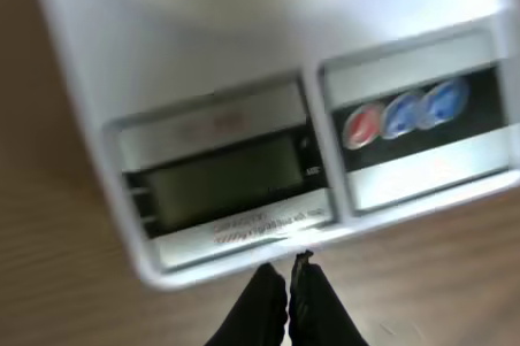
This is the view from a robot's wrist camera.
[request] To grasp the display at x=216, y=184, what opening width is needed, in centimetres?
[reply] The span of the display at x=216, y=184 from edge to edge is 2.1 centimetres.
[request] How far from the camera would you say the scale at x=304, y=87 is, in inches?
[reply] The depth of the scale at x=304, y=87 is 5.0 inches.
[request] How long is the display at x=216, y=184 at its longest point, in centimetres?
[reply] Tip to tip, the display at x=216, y=184 measures about 5.1 centimetres.
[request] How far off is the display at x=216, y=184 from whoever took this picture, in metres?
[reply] From where the picture was taken, the display at x=216, y=184 is about 0.129 metres away.
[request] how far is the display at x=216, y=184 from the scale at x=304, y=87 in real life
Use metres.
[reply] The segment joining the scale at x=304, y=87 and the display at x=216, y=184 has a length of 0.045 metres.
